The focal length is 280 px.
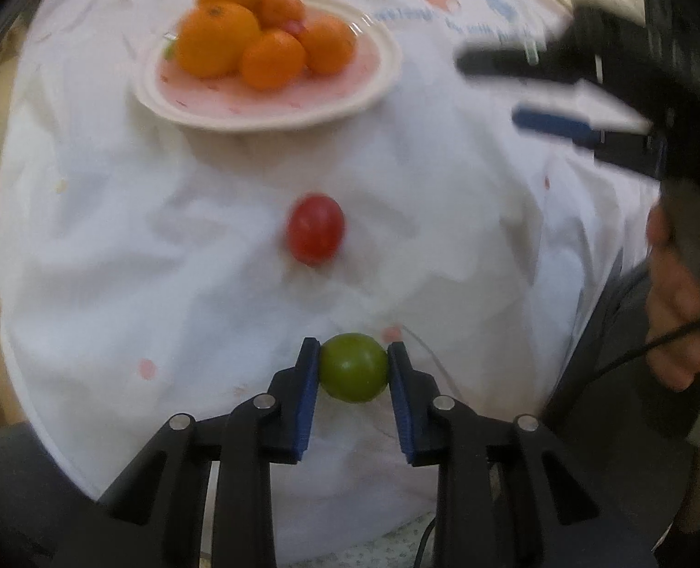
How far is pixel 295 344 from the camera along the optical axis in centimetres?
14.0

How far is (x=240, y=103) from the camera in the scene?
0.503ft

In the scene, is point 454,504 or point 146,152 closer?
point 454,504

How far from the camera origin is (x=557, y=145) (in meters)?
0.218

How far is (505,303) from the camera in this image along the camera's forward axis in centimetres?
16.5

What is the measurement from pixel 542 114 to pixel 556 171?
0.119 m

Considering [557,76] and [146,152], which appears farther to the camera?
[146,152]

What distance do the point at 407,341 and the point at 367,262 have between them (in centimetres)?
4.9

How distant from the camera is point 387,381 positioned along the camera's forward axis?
12.3 cm

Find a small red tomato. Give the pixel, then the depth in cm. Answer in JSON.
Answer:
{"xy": [315, 228], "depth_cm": 13.8}

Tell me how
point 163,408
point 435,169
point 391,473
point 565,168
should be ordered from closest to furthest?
1. point 163,408
2. point 391,473
3. point 435,169
4. point 565,168

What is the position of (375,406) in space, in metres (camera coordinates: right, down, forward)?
(0.014, 0.066, 0.141)

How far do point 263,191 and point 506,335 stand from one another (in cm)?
17.6

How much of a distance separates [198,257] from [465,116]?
218 millimetres

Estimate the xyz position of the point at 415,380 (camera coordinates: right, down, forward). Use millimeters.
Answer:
(23, 34, 95)

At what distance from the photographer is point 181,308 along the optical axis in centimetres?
12.6

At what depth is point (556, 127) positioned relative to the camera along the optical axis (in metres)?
0.118

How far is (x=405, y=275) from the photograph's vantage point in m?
0.156
